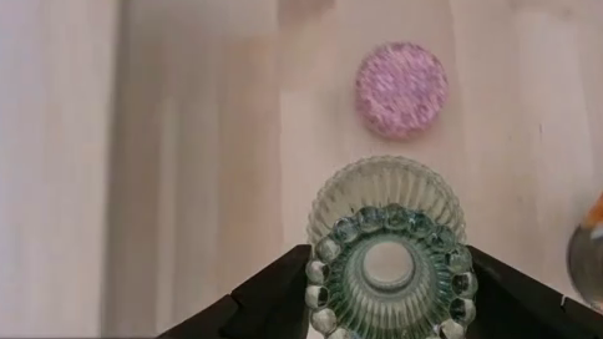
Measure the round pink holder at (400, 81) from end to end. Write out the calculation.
Actual size ~ 6.5 cm
Edges: (378, 132), (421, 47)
Apparent size = sqrt((421 - 378)**2 + (132 - 47)**2) = 95 px
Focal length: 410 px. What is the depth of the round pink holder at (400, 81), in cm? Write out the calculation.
Depth = focal length * actual size / apparent size = 410 * 6.5 / 95 = 28.1 cm
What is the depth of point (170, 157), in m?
0.310
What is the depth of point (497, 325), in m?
0.080
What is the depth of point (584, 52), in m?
0.313
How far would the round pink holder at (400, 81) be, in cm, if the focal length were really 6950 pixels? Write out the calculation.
Depth = focal length * actual size / apparent size = 6950 * 6.5 / 95 = 475.5 cm
